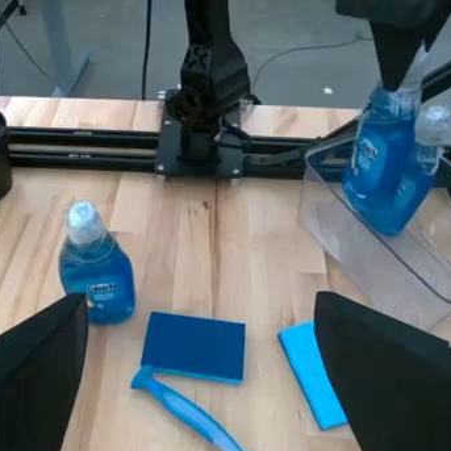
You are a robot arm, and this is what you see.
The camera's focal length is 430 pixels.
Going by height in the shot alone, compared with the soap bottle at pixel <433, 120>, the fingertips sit lower.
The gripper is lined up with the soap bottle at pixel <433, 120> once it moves 266 mm to the right and 23 mm up.
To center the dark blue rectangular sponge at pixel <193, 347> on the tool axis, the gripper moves 17 mm to the right and 201 mm down.
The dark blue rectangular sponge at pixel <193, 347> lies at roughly 445 mm from the camera.
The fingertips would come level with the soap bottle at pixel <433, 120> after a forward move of 360 mm.
